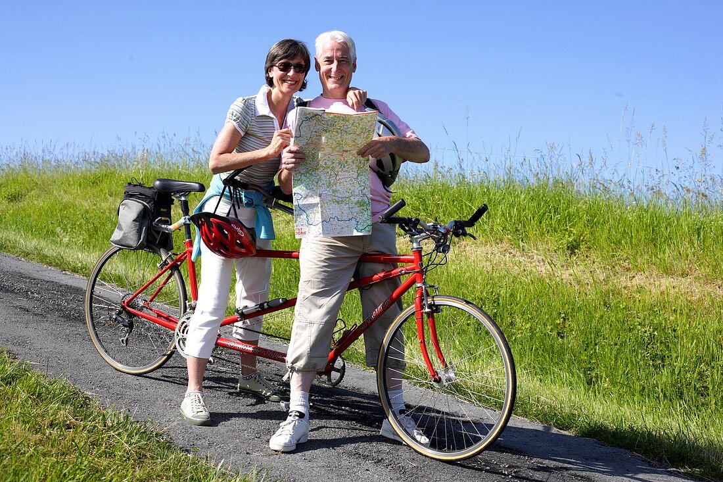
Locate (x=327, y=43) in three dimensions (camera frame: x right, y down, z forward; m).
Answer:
(-0.19, -1.10, 4.01)

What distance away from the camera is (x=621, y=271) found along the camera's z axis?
888cm

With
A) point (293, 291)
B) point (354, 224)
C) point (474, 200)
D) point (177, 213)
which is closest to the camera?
point (354, 224)

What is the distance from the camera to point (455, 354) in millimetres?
4441

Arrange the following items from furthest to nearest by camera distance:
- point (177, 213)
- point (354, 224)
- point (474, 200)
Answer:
point (177, 213)
point (474, 200)
point (354, 224)

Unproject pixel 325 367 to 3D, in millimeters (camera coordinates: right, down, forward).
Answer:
(-222, 788, 4461)

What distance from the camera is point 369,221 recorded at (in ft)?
13.6

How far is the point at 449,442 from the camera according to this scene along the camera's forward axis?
4.41m

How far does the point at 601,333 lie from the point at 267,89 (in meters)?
4.41

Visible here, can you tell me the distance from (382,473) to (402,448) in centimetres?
42

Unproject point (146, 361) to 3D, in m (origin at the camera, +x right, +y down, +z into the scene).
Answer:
(-1.68, 0.94, 5.62)

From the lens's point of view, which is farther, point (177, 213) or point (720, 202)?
point (177, 213)

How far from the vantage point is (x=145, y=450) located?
3697mm

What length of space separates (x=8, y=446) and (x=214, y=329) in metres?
1.47

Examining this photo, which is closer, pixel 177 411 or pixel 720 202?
pixel 177 411

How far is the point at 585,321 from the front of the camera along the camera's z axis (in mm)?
7328

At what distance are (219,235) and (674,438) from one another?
10.6ft

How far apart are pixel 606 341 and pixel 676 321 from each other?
0.93 m

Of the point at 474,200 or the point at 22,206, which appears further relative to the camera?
the point at 22,206

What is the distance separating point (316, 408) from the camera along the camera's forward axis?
4938 millimetres

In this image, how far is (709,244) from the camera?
8773mm

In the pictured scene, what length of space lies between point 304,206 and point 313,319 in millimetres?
667

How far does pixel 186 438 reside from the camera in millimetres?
4141
